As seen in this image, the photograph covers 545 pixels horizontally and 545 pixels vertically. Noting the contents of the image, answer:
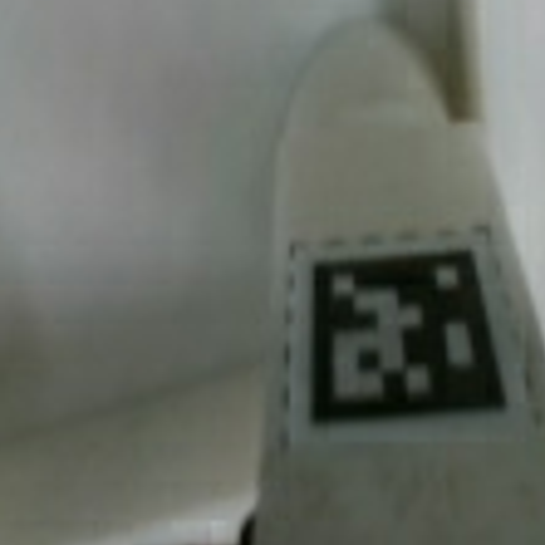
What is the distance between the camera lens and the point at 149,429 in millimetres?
159

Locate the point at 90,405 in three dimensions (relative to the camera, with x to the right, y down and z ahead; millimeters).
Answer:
(-36, 15, 165)

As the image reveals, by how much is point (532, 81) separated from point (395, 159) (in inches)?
1.24

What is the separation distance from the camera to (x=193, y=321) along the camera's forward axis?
15.9cm

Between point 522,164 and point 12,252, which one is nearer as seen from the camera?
point 522,164

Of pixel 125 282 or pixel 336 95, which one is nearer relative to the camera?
pixel 336 95

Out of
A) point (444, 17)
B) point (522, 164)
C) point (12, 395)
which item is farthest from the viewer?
point (12, 395)

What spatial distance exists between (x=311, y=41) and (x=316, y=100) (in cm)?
1.0

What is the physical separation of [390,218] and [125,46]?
0.231 feet

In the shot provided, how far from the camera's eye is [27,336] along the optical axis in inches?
6.38

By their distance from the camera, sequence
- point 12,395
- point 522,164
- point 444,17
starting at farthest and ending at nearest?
1. point 12,395
2. point 444,17
3. point 522,164

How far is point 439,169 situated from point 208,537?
62mm

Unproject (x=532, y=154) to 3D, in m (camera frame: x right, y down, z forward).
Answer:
(0.042, -0.011, 0.120)

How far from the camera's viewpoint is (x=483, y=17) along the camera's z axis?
0.379 ft

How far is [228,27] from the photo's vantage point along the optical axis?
0.144m

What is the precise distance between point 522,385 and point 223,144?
0.277ft

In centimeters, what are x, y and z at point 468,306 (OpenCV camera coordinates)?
(2.1, 0.2, 8.2)

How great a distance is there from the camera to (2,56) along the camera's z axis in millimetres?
149

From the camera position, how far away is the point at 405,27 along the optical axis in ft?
0.465

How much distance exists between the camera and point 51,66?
148 mm

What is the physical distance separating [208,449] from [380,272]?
0.232 ft

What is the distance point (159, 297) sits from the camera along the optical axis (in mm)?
158
